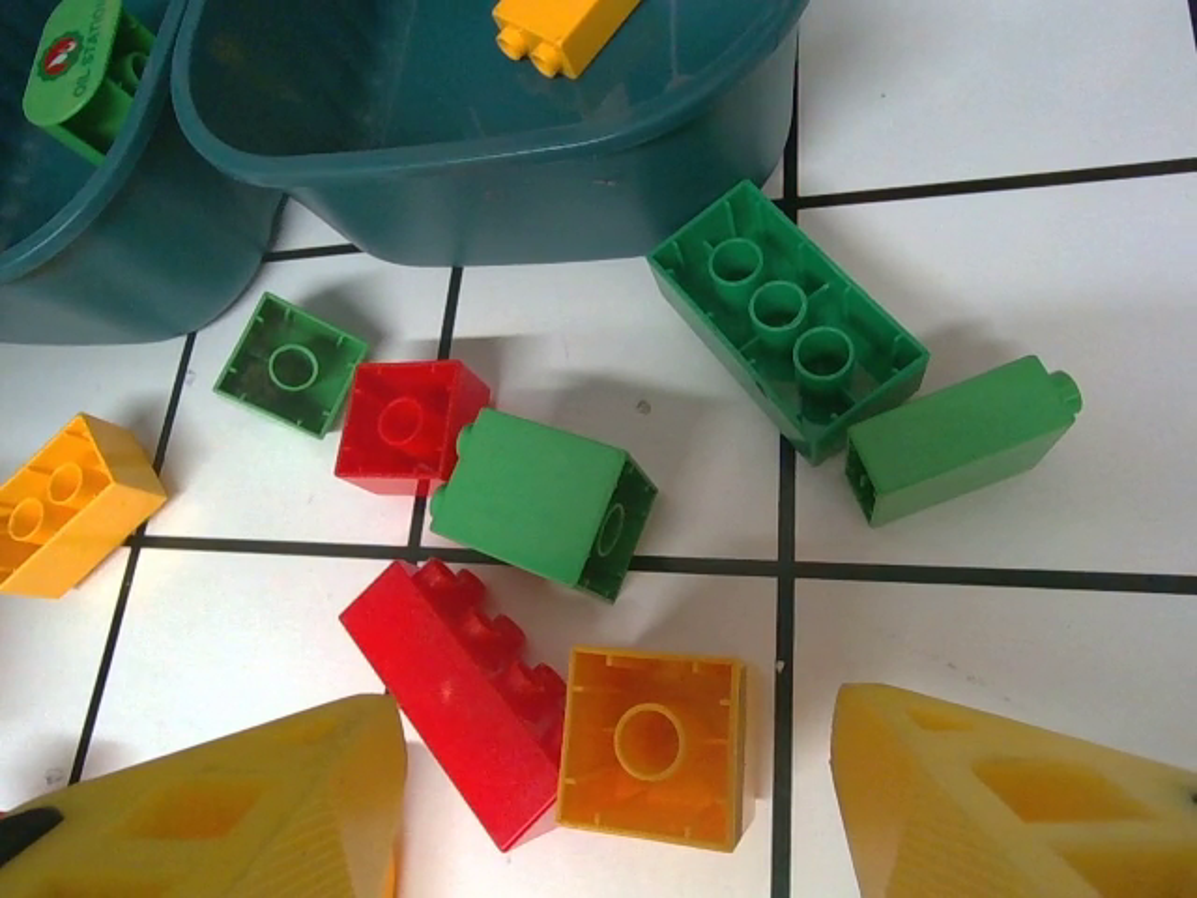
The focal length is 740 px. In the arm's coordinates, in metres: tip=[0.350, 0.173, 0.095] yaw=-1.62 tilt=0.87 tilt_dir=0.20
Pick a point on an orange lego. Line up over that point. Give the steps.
Orange lego: pixel (651, 745)
Where the gripper would land: (681, 733)
Offset right in the picture ≈ -0.007 m
Offset up in the picture ≈ -0.002 m
Picture right, in the arm's axes = (cos(yaw), sin(yaw)) = (cos(-1.62), sin(-1.62)) = (-0.049, -0.999)
Picture up, in the arm's axes = (-sin(yaw), cos(yaw)) = (0.999, -0.049)
Move = offset right × picture right + offset up × picture up = -0.007 × (-0.049, -0.999) + (-0.002) × (0.999, -0.049) = (-0.002, 0.007) m
Target = tip + move = (0.350, 0.173) + (-0.002, 0.007) = (0.348, 0.180) m
Distance to move = √((-0.002)² + 0.007²) = 0.007 m
Lined up to begin with (within 0.02 m)? 0.007 < 0.02, so yes
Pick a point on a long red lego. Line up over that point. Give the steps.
Long red lego: pixel (449, 693)
Where the gripper would land: (681, 733)
Offset right in the picture ≈ -0.051 m
Offset up in the picture ≈ 0.010 m
Picture right, in the arm's axes = (cos(yaw), sin(yaw)) = (cos(-1.62), sin(-1.62)) = (-0.049, -0.999)
Picture up, in the arm's axes = (-sin(yaw), cos(yaw)) = (0.999, -0.049)
Move = offset right × picture right + offset up × picture up = -0.051 × (-0.049, -0.999) + 0.010 × (0.999, -0.049) = (0.012, 0.050) m
Target = tip + move = (0.350, 0.173) + (0.012, 0.050) = (0.362, 0.223) m
Distance to move = √(0.012² + 0.050²) = 0.051 m
Lined up to begin with (within 0.02 m)? 0.051 ≥ 0.02, so no
